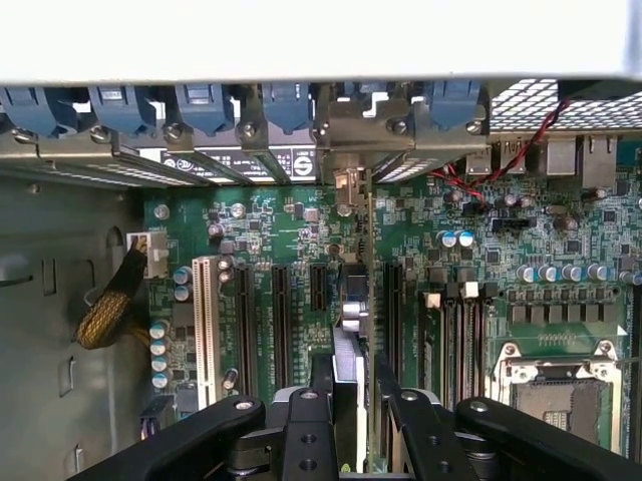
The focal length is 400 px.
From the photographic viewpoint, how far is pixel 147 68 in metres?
0.064

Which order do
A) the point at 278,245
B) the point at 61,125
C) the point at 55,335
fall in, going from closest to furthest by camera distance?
the point at 61,125, the point at 55,335, the point at 278,245

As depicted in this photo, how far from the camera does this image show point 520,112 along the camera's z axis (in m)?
0.145

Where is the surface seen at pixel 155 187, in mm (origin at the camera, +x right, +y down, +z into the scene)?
(-89, -31, 214)

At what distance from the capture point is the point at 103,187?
0.186 m

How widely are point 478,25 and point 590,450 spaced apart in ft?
0.275

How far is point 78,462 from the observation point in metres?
0.167

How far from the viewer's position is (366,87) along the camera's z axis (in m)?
0.100

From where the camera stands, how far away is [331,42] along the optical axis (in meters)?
0.064

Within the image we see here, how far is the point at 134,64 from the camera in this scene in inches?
2.50

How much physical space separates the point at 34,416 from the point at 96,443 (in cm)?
4.8

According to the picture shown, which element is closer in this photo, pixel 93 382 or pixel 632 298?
pixel 93 382

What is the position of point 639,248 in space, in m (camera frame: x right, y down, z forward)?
(0.181, 0.002, 0.221)

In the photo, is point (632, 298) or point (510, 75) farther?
point (632, 298)

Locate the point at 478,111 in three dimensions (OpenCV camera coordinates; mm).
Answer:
(43, -36, 105)

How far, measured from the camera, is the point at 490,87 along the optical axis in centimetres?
9.9

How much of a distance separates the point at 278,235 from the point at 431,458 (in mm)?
157

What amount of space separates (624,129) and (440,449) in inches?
7.13

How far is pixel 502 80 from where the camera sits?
0.068 m

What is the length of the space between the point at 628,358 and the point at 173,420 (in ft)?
0.856

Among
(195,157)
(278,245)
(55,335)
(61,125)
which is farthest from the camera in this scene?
(278,245)

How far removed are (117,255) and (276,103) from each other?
14.9cm

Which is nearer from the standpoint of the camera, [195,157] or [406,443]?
[406,443]
